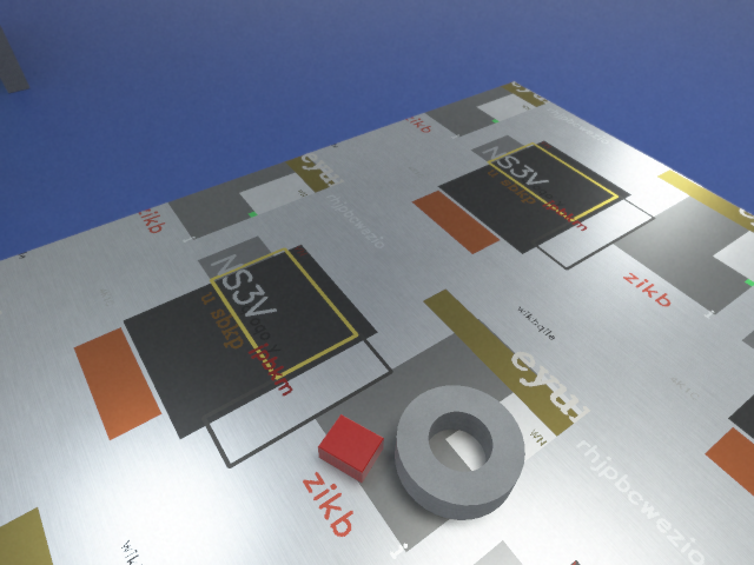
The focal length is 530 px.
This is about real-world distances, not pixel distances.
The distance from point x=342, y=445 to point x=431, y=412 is 0.049 metres.
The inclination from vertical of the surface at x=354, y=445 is 90 degrees.
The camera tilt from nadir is 43 degrees.
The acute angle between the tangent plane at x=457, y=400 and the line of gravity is 90 degrees.
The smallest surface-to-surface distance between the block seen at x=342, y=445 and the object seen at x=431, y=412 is 0.006 metres.
